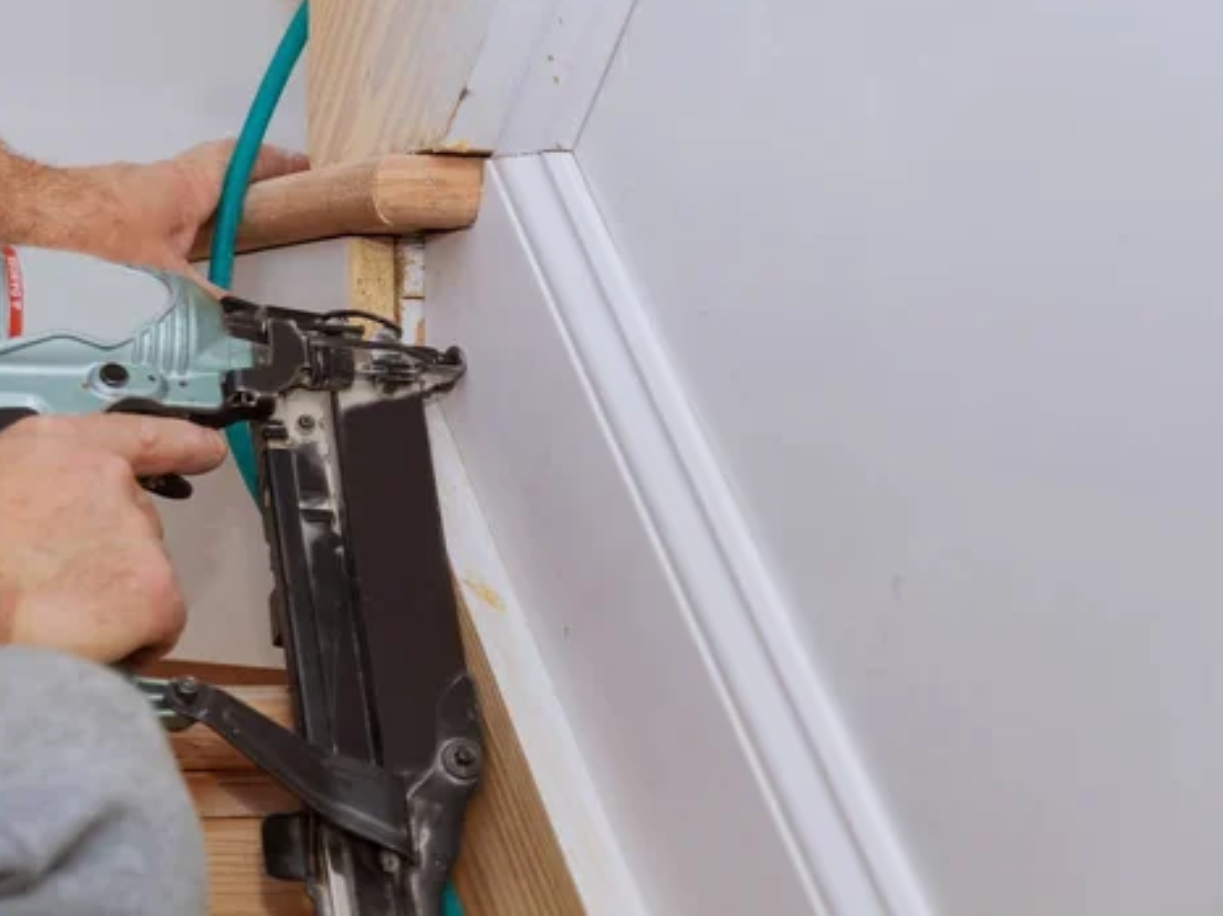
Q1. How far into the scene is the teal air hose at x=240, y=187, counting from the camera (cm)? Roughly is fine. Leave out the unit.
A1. 88

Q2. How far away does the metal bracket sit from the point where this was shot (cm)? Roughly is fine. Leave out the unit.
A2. 68

